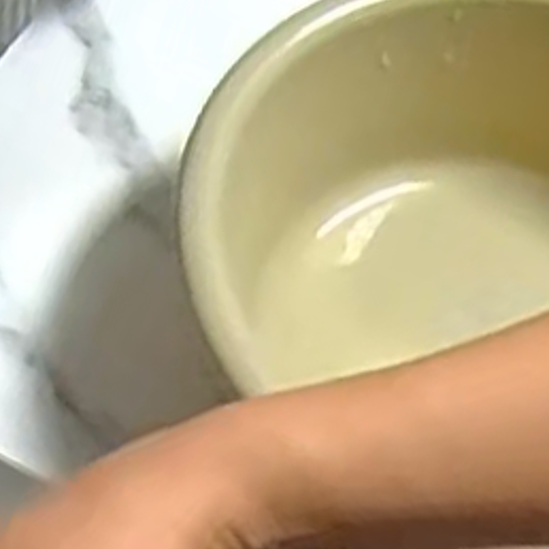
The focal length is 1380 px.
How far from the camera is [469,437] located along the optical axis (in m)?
0.358

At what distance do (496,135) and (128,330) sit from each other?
0.205 meters

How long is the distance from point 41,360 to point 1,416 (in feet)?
0.104

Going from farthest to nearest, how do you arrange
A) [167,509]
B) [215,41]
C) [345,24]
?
[215,41]
[345,24]
[167,509]

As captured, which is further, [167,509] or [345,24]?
[345,24]

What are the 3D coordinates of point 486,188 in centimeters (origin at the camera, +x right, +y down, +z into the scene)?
(10.0, -4.1, 65.8)

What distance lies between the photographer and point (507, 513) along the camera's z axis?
1.201 feet

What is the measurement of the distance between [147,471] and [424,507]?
7.1cm

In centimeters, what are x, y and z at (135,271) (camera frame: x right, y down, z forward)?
(-6.5, -0.1, 64.0)

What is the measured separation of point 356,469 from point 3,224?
1.098 ft

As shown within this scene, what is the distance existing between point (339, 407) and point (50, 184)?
13.44 inches

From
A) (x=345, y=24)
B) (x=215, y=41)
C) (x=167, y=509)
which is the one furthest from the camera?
(x=215, y=41)

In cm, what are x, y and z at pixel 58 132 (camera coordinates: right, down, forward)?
(-10.9, -7.1, 69.0)

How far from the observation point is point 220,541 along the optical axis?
36.1cm

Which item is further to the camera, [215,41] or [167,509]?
[215,41]

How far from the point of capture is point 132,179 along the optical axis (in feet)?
2.216

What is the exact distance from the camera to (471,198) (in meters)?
0.652

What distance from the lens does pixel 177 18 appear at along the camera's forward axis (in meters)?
0.930

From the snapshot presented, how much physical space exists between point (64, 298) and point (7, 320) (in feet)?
0.090

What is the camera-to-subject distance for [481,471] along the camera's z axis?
361mm

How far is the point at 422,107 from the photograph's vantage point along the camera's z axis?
0.662 m

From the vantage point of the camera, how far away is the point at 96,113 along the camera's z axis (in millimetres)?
697
